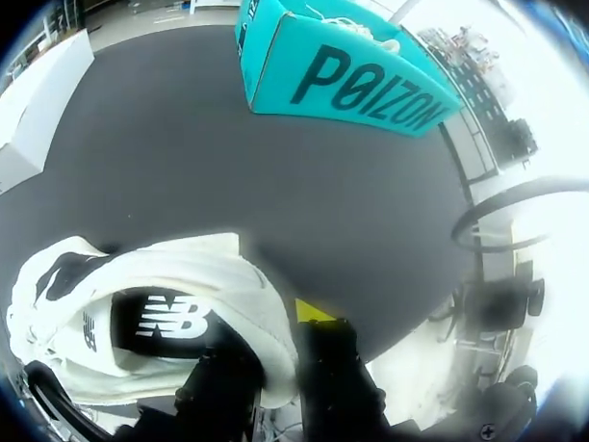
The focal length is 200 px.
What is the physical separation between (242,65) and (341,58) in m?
0.175

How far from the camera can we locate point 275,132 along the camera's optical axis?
0.257m

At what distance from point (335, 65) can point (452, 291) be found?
509mm

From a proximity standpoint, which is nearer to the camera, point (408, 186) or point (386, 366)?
point (408, 186)

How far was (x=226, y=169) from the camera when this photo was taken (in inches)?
8.75

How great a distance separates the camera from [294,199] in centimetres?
24.5

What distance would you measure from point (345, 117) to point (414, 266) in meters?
0.278

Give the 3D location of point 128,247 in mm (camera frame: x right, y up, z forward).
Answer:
(-178, -28, 163)

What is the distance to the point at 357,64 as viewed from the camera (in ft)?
0.593

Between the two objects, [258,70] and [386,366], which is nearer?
[258,70]

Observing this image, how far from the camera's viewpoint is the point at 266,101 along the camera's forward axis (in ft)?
0.760

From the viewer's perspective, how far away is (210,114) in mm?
228

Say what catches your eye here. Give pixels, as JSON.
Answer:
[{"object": "shoe", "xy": [205, 262]}]

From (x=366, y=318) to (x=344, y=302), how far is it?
0.162ft

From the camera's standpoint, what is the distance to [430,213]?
0.357m

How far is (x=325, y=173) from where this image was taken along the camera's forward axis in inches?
10.69

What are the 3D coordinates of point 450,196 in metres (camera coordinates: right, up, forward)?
(0.414, 0.065, 0.417)

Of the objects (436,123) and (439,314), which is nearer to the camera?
(436,123)
